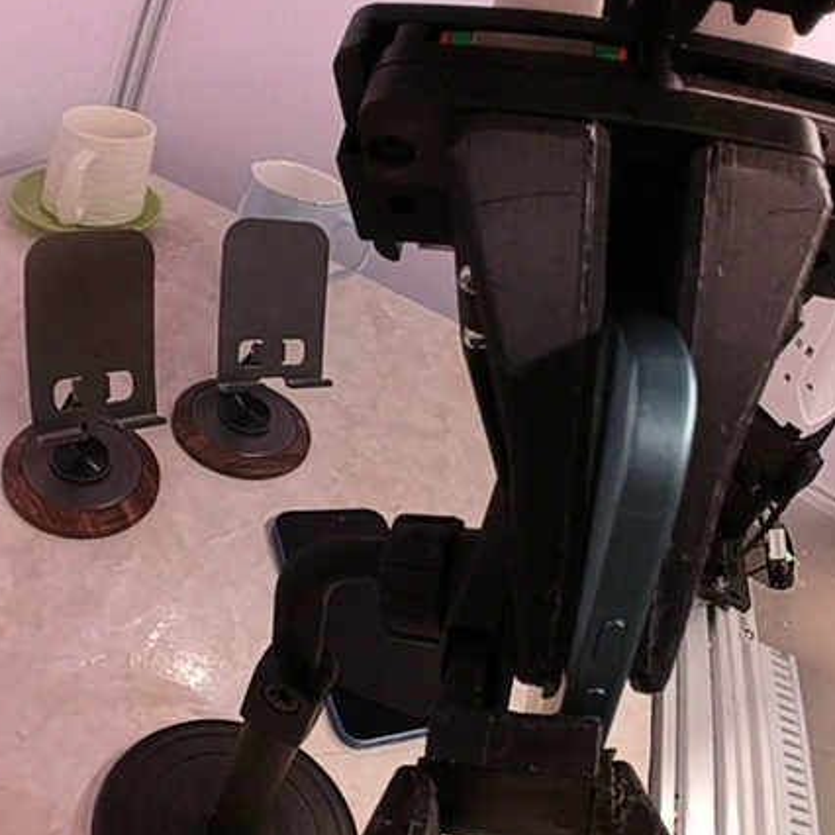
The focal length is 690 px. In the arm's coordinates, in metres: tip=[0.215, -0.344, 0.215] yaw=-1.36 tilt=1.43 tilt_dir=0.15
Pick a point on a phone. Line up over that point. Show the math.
Phone: at (387, 692)
Going straight down, the gripper lands at: (512, 792)
Gap right in the picture ~ 0.025 m (measured parallel to the ground, though from here the point appears left of the landing spot)
Gap up in the picture ~ 0.155 m
Picture right, in the arm's axes = (cos(yaw), sin(yaw)) = (cos(-1.36), sin(-1.36)) = (0.209, -0.978)
Picture up, in the arm's axes = (-sin(yaw), cos(yaw)) = (0.978, 0.209)
Move = gap right * picture right + gap up * picture up = 0.025 * (0.209, -0.978) + 0.155 * (0.978, 0.209) = (0.157, 0.008) m
New position = tip + move = (0.215, -0.344) + (0.157, 0.008) = (0.372, -0.336) m
Distance to move = sqrt(0.157**2 + 0.008**2) = 0.157 m
Lined up before the move (within 0.02 m)? 0.157 >= 0.02, so no
